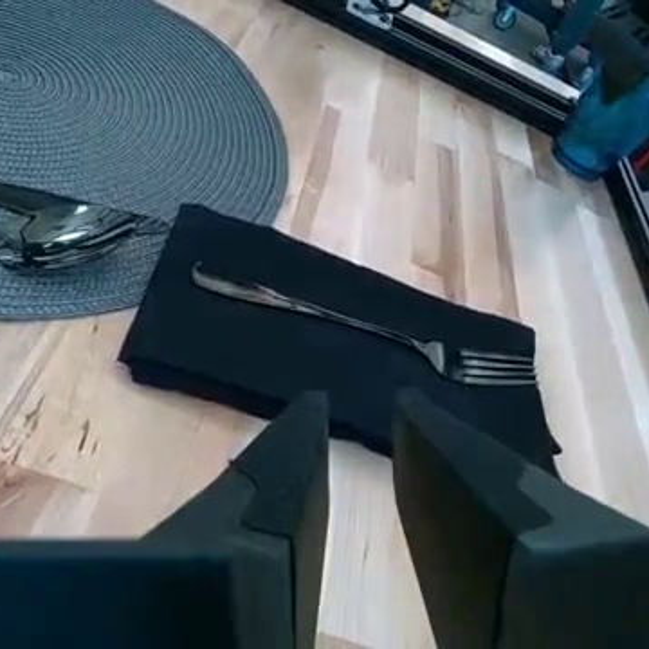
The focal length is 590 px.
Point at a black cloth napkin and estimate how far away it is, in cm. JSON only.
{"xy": [226, 350], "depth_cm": 29.0}
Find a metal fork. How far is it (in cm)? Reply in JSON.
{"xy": [467, 366], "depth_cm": 34.9}
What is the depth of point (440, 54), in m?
0.622
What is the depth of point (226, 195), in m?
0.371
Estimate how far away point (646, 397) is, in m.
0.414
